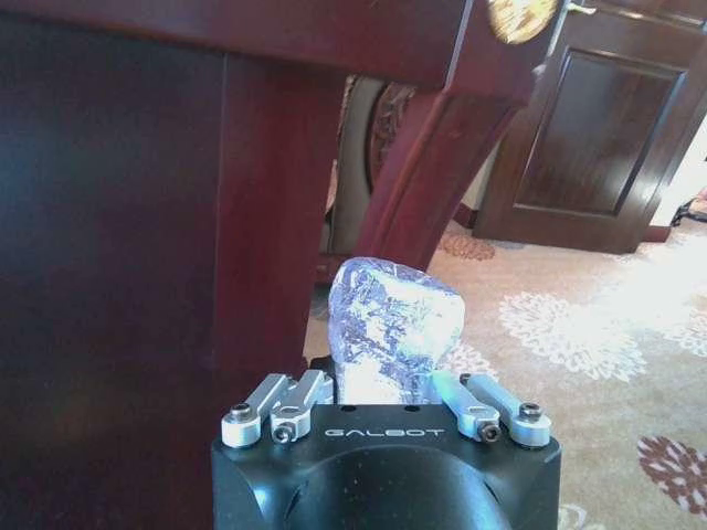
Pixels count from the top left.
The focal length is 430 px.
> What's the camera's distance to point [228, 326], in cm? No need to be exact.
Estimated at 80 centimeters.
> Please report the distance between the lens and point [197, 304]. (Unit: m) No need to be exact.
Maybe 0.76 meters.
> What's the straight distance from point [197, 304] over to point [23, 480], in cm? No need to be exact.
34 centimeters
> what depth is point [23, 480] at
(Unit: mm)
Point [23, 480] sits about 587 millimeters away.
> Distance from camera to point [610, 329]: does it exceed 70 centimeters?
Yes.
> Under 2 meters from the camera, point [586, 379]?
Yes.
